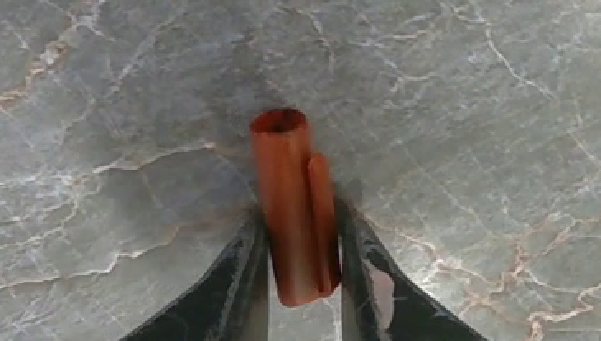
Is the spot at (173,279) located more distant from the camera compared to the little orange-red cap at (293,203)? (yes/no) Answer: Yes.
What's the camera depth reading for the spot at (590,238)? No need to be exact. Answer: 15 cm.
How far is it from the little orange-red cap at (293,203) over to the spot at (590,238)? No need to be exact. Answer: 7 cm.
